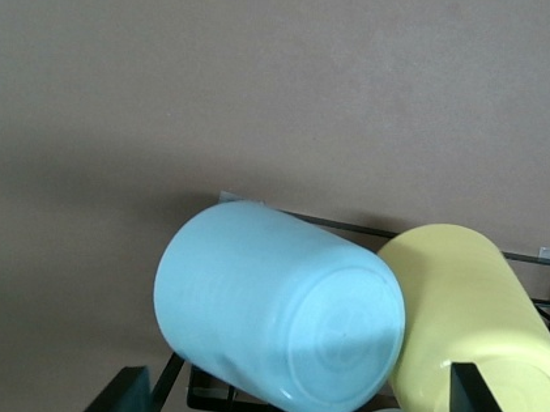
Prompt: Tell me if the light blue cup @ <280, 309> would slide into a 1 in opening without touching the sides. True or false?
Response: False

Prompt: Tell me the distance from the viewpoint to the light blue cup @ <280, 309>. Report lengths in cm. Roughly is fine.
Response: About 16 cm

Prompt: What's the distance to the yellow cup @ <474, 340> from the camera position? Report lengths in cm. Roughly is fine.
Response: About 17 cm

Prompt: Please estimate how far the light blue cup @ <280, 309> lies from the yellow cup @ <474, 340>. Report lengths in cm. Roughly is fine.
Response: About 6 cm

